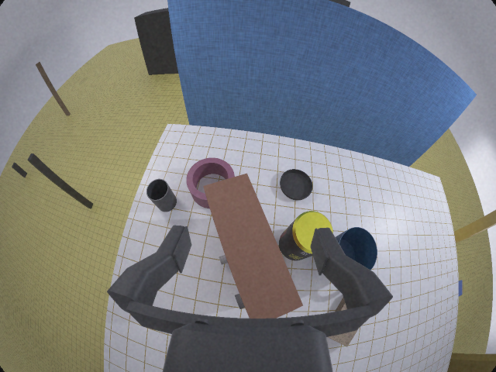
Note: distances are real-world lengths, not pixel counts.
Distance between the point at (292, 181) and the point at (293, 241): 196 millimetres
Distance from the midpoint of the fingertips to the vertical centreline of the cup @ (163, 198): 219 millimetres
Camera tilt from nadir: 28°
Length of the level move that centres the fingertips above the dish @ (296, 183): 227 millimetres
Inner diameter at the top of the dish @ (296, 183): 78 millimetres
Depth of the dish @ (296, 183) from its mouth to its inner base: 12 millimetres
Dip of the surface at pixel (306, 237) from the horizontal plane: 0°
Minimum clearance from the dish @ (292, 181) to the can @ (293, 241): 63 millimetres
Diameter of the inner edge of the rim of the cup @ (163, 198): 46 millimetres
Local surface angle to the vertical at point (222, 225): 90°
